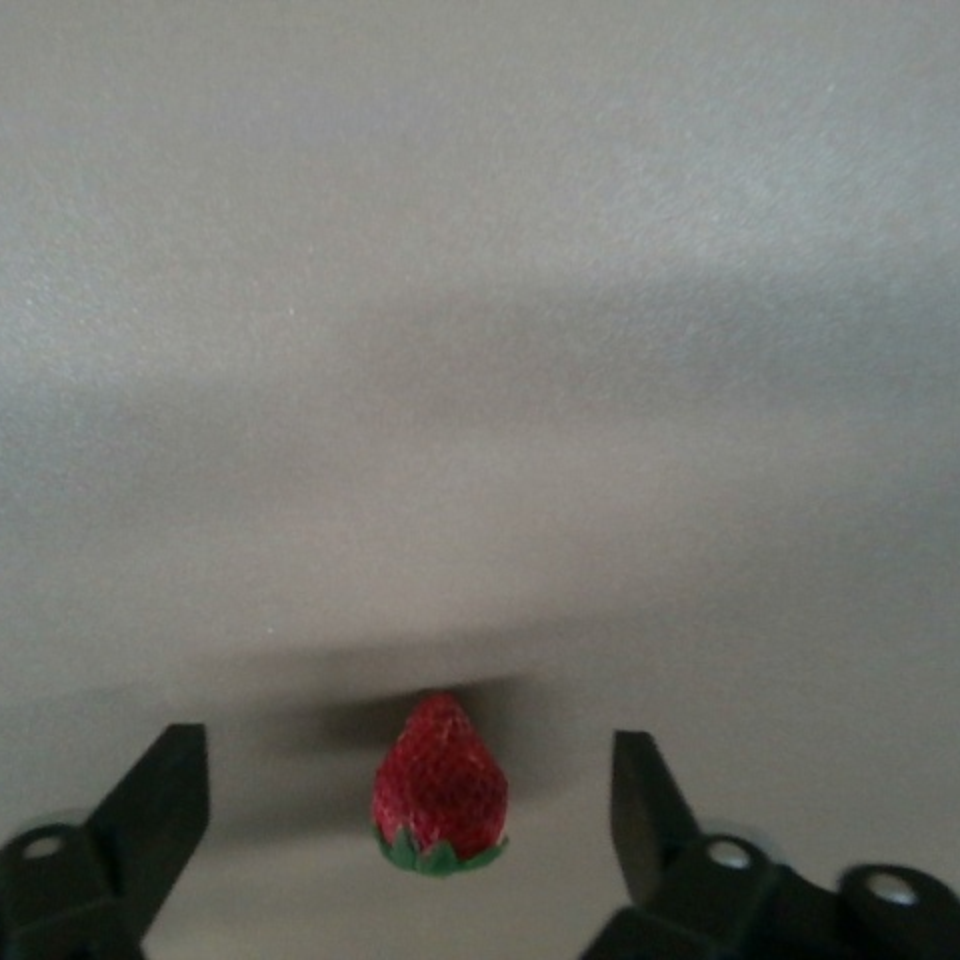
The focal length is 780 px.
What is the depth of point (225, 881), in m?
0.18
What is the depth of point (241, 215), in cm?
15.6
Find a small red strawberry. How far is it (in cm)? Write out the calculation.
Pixel: (443, 787)
Edge pixels: (397, 739), (477, 866)
Span in the image = sqrt((477 - 397)^2 + (866 - 739)^2) = 150 px
Physical span ≈ 3.1 cm
Depth = focal length * physical span / span in the image = 780 * 3.1 / 150 = 16.1 cm
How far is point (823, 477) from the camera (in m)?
0.18
